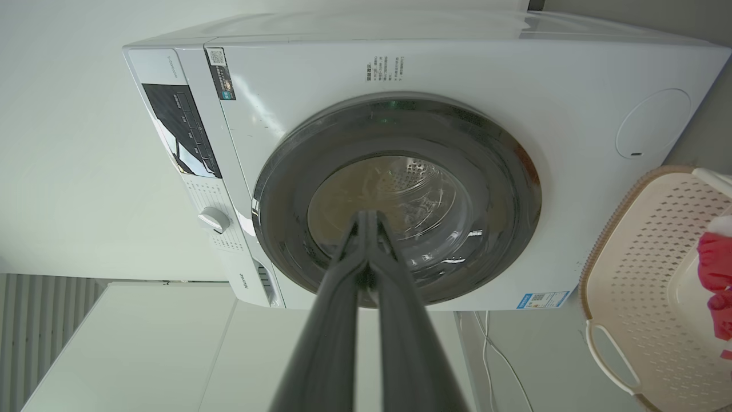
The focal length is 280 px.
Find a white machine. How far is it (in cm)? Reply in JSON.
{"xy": [478, 122], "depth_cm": 36.5}
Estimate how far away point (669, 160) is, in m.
0.446
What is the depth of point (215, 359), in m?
1.139
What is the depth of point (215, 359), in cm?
113.9
